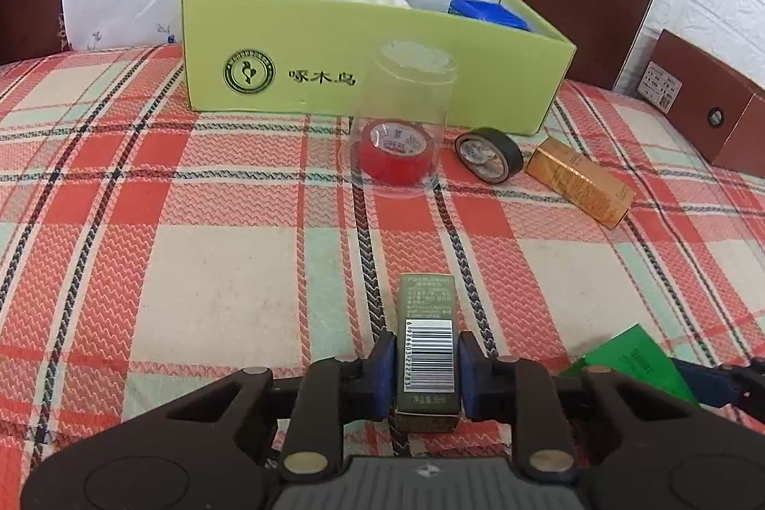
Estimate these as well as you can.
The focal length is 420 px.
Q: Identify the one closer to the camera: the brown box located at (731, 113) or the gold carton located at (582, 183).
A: gold carton
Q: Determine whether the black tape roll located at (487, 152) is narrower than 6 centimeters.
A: yep
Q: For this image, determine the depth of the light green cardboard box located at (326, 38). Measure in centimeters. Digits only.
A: 23.8
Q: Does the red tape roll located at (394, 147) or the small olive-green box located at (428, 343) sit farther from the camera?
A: red tape roll
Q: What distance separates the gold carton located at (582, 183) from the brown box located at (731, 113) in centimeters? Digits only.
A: 28.6
